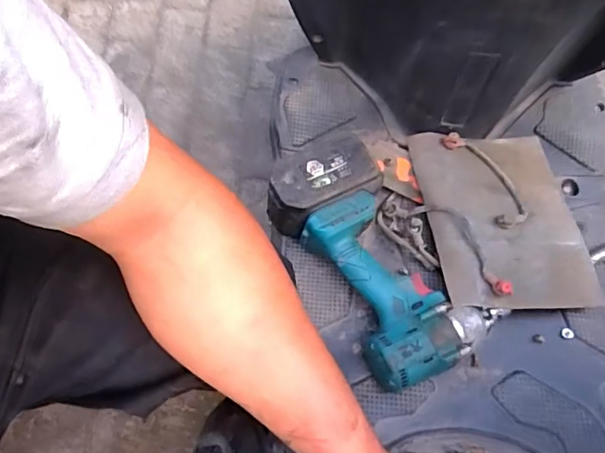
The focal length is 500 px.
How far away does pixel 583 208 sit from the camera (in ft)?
2.037

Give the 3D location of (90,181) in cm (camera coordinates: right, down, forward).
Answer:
(-11.4, -2.4, 26.3)

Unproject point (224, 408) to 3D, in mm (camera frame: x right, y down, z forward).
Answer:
(-80, 185, 502)

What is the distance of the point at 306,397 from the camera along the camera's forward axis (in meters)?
0.339

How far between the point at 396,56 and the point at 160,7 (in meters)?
0.734

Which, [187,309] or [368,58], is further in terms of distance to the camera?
[368,58]

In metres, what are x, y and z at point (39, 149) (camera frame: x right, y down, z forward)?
(-0.125, -0.037, 0.231)

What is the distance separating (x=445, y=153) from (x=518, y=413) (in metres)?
0.296

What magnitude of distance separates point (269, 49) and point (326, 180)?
64.1 cm

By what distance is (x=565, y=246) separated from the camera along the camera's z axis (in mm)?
564

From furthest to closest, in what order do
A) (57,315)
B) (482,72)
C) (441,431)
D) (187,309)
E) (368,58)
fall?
(368,58) > (482,72) > (441,431) > (57,315) > (187,309)

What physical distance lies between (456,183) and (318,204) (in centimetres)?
17.9

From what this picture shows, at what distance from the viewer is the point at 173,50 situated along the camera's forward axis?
106.6 centimetres

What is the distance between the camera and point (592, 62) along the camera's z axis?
602mm

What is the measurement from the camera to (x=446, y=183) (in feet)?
1.903

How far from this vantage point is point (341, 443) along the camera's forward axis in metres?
0.342

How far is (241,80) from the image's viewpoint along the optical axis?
3.342 ft

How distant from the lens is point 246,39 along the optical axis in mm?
1070

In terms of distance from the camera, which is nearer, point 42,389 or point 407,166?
point 42,389

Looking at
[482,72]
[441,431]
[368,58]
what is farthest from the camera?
[368,58]

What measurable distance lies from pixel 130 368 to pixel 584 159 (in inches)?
23.40

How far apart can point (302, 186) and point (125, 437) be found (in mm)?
544

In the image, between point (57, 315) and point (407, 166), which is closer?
point (57, 315)
